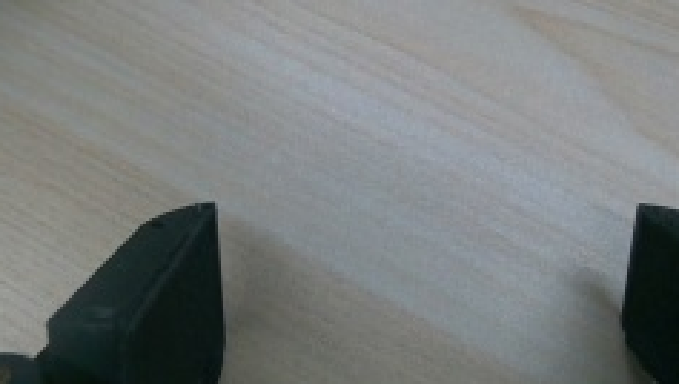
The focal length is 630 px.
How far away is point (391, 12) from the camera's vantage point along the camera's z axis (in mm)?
136

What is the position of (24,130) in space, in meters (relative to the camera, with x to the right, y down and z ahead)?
(-0.063, -0.012, 0.128)

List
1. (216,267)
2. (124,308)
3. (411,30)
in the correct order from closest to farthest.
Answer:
(124,308)
(216,267)
(411,30)

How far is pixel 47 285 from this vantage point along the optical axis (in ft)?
0.372

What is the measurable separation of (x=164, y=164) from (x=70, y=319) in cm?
6.3

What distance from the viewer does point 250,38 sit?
135 mm

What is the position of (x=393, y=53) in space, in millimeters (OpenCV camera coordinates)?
(12, -29, 131)

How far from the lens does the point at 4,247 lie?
117 mm

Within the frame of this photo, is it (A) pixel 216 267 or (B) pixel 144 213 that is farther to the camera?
(B) pixel 144 213

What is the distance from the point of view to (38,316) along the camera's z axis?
0.111 m

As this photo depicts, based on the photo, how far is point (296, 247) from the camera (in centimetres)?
11.4

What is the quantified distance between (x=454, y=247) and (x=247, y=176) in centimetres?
4.1

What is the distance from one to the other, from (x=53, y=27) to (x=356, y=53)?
0.218 ft

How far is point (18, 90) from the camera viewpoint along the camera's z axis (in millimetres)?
132

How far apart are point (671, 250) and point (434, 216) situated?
1.77 inches

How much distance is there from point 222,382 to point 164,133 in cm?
5.1

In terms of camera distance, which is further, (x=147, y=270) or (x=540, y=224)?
(x=540, y=224)

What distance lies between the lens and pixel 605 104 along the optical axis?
124 mm

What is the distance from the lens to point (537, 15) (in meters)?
0.134

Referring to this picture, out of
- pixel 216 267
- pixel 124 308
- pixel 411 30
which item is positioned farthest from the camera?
pixel 411 30

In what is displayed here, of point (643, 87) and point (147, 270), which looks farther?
point (643, 87)

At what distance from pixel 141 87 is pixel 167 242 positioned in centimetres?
6.2

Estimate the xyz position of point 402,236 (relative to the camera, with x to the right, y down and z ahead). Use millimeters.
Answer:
(12, 8, 114)
